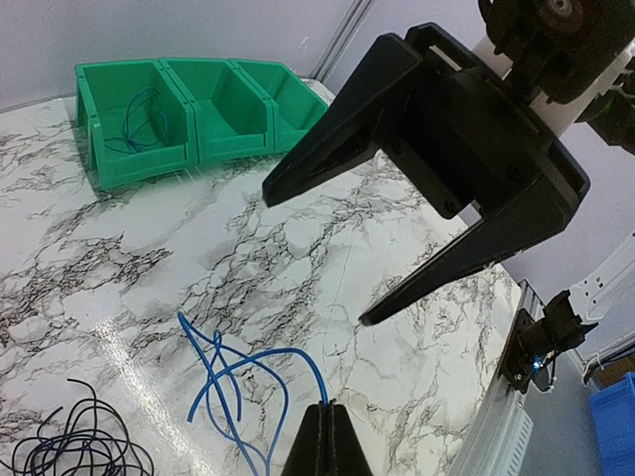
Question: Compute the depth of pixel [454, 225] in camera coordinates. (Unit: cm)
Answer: I'd estimate 64.5 centimeters.

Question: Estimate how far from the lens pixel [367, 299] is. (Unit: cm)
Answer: Looks like 41.1 centimeters.

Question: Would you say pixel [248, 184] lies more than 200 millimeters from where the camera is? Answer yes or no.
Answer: yes

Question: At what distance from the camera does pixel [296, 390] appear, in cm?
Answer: Looks like 29.7 centimeters.

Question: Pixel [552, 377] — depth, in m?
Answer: Maybe 0.505 meters.

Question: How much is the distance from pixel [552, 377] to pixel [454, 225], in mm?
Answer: Roughly 367 millimeters in a straight line.

